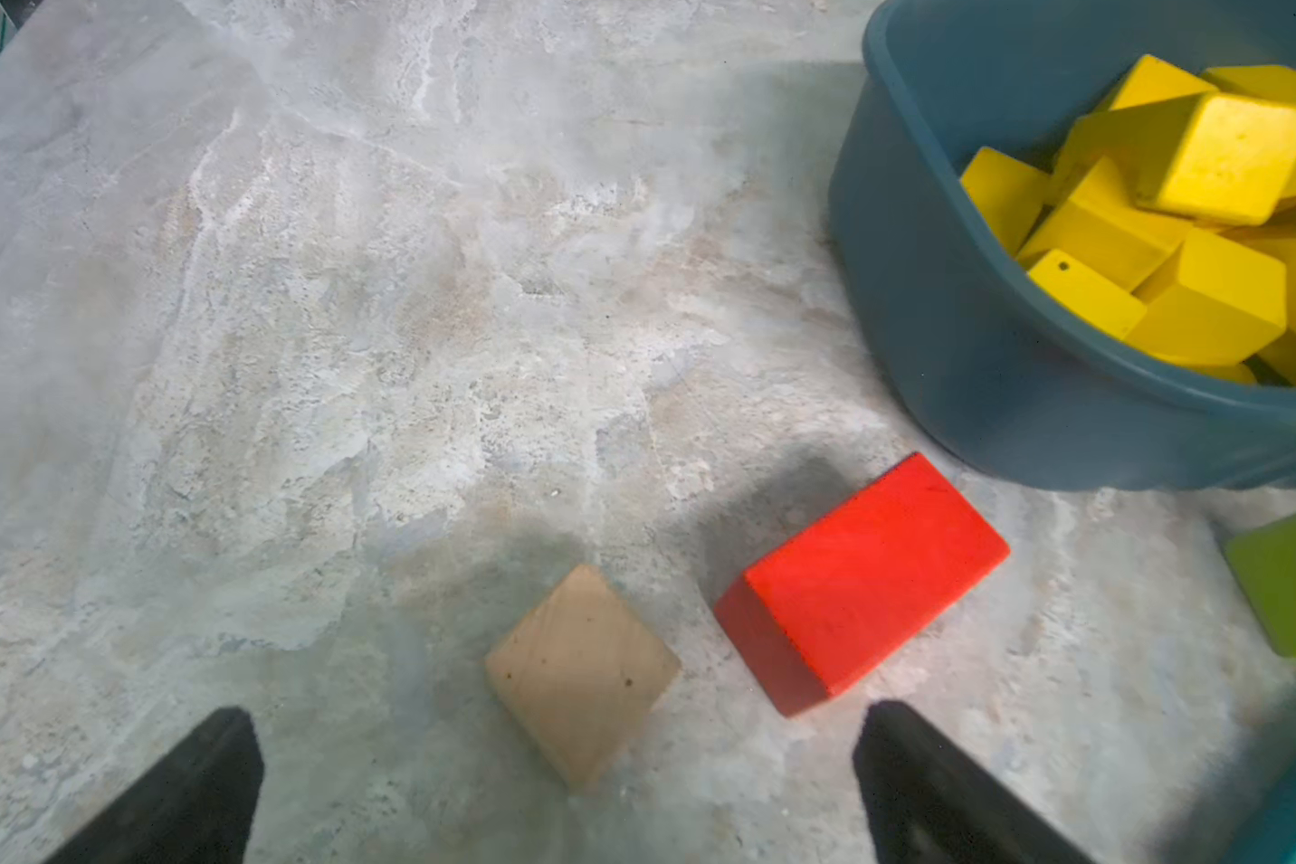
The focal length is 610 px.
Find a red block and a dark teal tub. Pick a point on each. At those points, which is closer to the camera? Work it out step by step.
Red block: at (862, 577), depth ≈ 12.9 cm
Dark teal tub: at (923, 276), depth ≈ 16.1 cm
Depths: 12.9 < 16.1
Answer: red block
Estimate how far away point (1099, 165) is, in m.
0.189
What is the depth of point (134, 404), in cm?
18.0
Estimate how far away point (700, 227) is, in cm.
22.7
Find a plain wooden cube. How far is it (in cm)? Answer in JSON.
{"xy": [579, 672], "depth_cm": 11.9}
